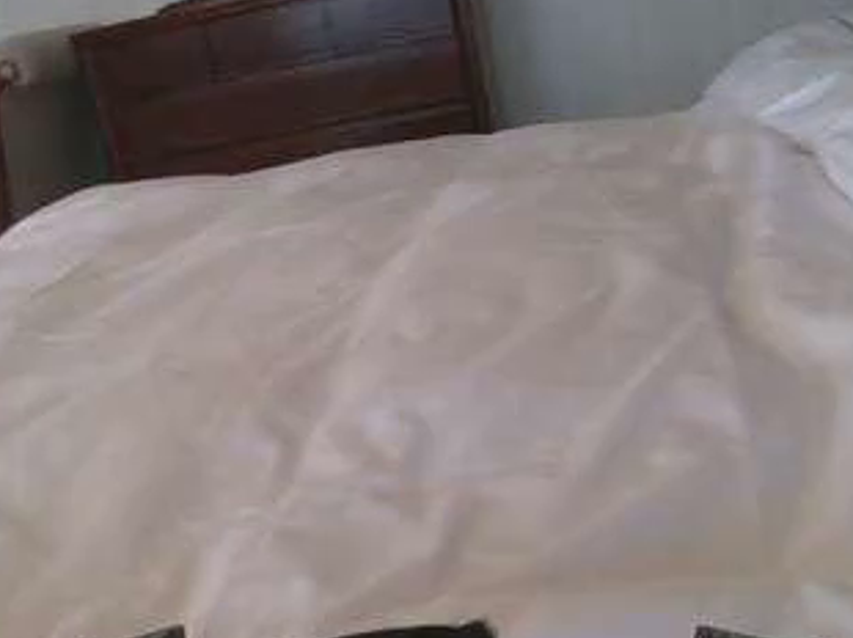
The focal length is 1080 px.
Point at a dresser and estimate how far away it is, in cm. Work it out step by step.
Location: (353, 56)
Edges: (95, 101), (478, 36)
Apparent span = √((478 − 95)² + (101 − 36)²) = 388 px
Real span ≈ 113.5 cm
Depth = focal length × real span / apparent span = 1080 × 113.5 / 388 = 315.9 cm
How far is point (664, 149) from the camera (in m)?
1.226
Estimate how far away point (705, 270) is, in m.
0.759
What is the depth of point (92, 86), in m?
3.157
